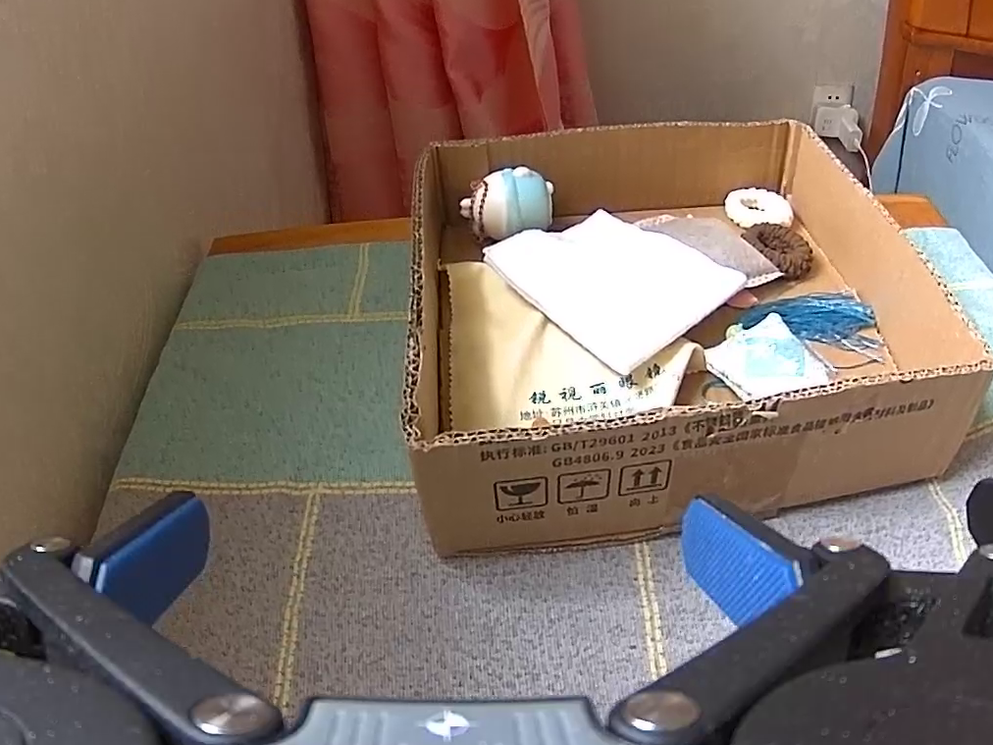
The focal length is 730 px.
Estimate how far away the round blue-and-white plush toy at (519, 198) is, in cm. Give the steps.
Real span ~ 5.7 cm
Edge pixels: (461, 213), (552, 191)
Apparent span = sqrt((552 - 461)**2 + (213 - 191)**2) = 94 px
Depth = focal length * real span / apparent span = 730 * 5.7 / 94 = 44.3 cm
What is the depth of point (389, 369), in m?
0.396
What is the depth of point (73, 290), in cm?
34.9
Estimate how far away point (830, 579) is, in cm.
8.2
